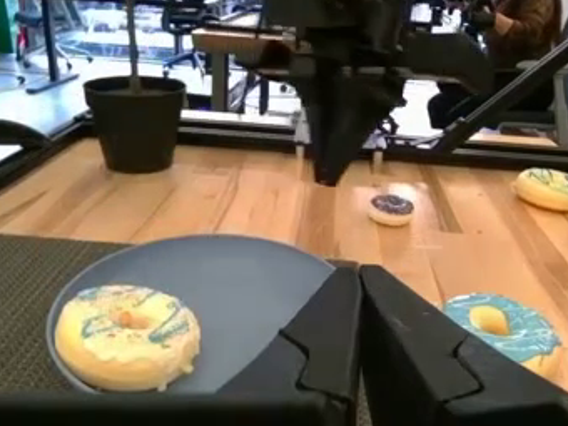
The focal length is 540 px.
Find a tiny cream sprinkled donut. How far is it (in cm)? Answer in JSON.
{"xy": [388, 207], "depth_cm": 57.1}
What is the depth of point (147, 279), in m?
0.404
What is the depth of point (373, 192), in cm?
63.8
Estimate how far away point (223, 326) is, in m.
0.373
